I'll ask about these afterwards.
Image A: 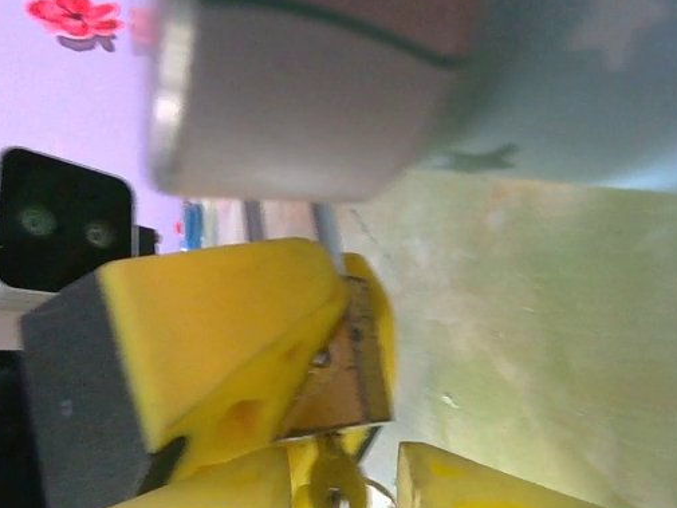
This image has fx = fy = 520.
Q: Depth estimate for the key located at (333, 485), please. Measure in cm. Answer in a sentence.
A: The camera sees the key located at (333, 485) at a depth of 9.5 centimetres.
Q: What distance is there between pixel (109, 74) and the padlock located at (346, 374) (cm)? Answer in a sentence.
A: The vector from pixel (109, 74) to the padlock located at (346, 374) has a length of 77.4 centimetres.
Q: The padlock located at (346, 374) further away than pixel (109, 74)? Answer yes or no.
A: No
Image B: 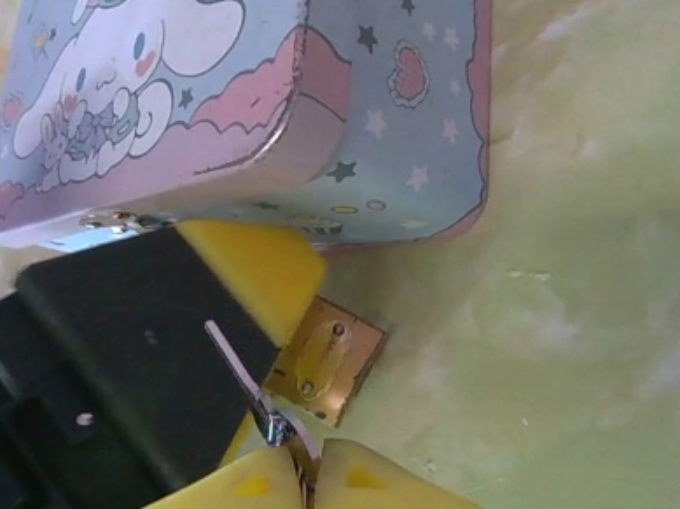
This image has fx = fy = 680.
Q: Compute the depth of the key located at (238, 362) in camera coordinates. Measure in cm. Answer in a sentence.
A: From where the picture was taken, the key located at (238, 362) is about 14.2 centimetres away.
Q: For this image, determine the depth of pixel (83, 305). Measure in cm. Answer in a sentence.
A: Pixel (83, 305) lies at roughly 14.0 centimetres from the camera.
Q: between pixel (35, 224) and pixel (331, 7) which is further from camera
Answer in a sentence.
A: Ranking pixel (35, 224) and pixel (331, 7) by depth, the farther comes out as pixel (35, 224).
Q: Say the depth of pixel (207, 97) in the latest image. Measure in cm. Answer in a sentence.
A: Relative to the camera, pixel (207, 97) in the latest image sits at a depth of 15.2 centimetres.
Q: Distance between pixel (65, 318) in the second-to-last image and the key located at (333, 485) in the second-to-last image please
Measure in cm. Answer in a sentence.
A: The actual distance between pixel (65, 318) in the second-to-last image and the key located at (333, 485) in the second-to-last image is close to 5.7 centimetres.
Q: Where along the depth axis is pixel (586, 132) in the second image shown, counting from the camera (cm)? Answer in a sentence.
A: Pixel (586, 132) in the second image shown has a depth from the camera of 17.0 centimetres.
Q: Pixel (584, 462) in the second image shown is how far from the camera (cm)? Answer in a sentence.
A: The range from the camera to pixel (584, 462) in the second image shown is 15.4 centimetres.
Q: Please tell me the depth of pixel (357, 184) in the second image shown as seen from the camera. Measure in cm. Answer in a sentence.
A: Pixel (357, 184) in the second image shown lies at roughly 15.3 centimetres from the camera.
